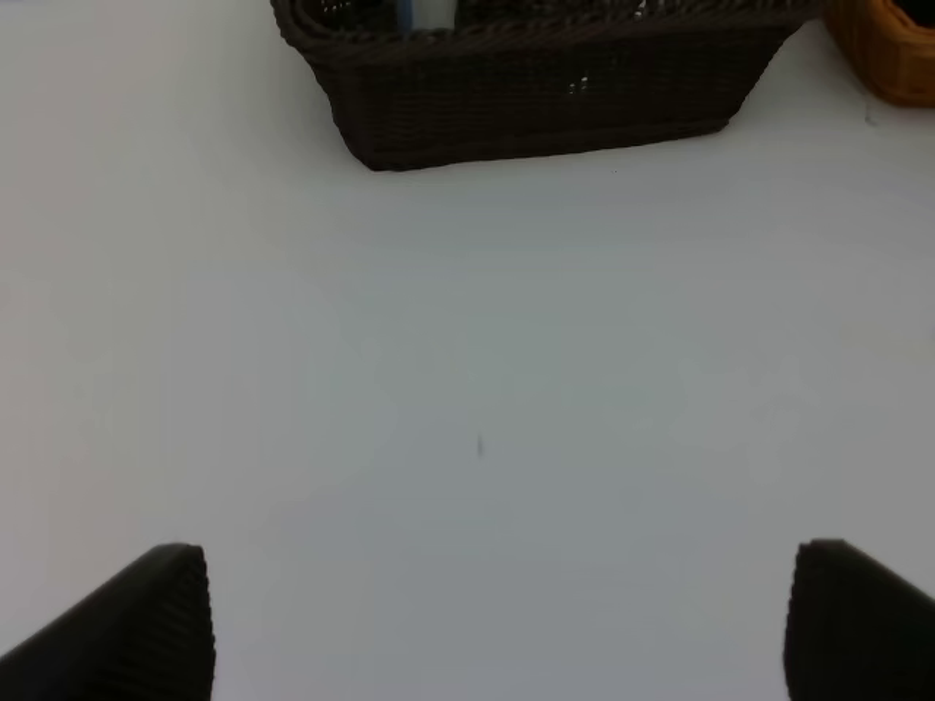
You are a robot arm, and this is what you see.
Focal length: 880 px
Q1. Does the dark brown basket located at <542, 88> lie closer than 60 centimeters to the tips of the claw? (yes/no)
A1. yes

